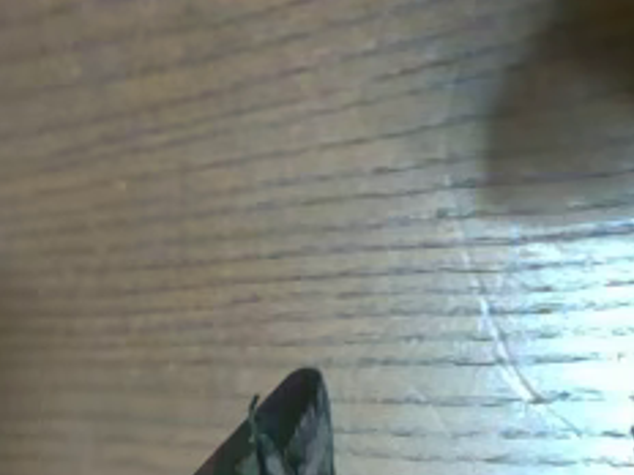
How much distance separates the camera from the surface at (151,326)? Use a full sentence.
From the viewpoint of this photo, the surface at (151,326) is 162 mm away.
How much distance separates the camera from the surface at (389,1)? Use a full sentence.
From the viewpoint of this photo, the surface at (389,1) is 113 mm away.
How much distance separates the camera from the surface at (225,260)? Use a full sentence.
From the viewpoint of this photo, the surface at (225,260) is 146 mm away.
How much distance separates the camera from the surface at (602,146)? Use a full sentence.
From the viewpoint of this photo, the surface at (602,146) is 105 mm away.
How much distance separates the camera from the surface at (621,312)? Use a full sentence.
From the viewpoint of this photo, the surface at (621,312) is 113 mm away.
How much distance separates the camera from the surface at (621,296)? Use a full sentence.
From the viewpoint of this photo, the surface at (621,296) is 112 mm away.
